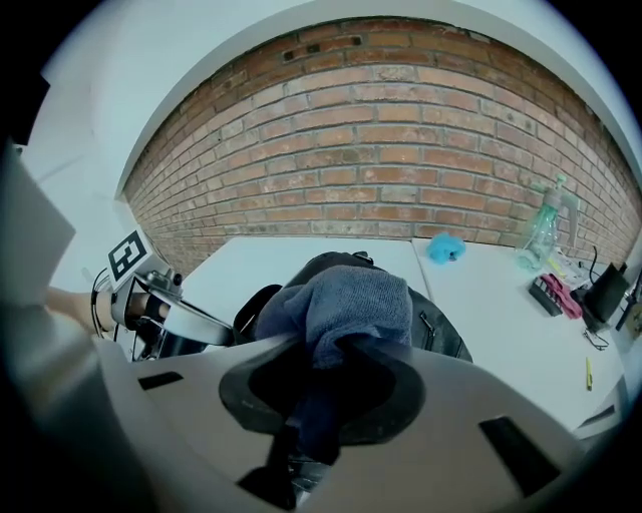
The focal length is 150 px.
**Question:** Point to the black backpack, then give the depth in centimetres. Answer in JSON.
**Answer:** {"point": [442, 337], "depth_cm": 15.3}

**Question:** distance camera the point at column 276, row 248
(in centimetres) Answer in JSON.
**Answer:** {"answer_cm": 56.0}

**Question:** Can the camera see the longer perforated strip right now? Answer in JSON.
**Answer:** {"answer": false}

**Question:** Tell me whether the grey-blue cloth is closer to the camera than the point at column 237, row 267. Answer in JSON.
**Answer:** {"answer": true}

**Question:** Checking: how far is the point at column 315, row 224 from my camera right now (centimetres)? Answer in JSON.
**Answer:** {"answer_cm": 56.0}

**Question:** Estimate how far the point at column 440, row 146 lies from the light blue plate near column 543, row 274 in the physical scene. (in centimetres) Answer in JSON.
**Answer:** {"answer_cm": null}

